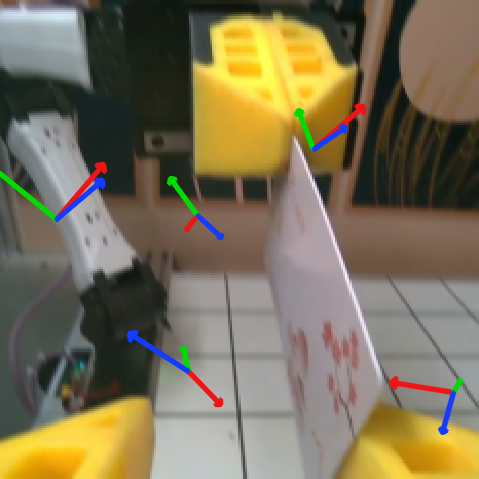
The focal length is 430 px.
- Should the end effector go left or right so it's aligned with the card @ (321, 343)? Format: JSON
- {"answer": "right"}
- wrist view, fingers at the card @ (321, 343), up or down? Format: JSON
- {"answer": "up"}
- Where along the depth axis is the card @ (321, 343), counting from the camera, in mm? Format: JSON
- {"answer_mm": 89}
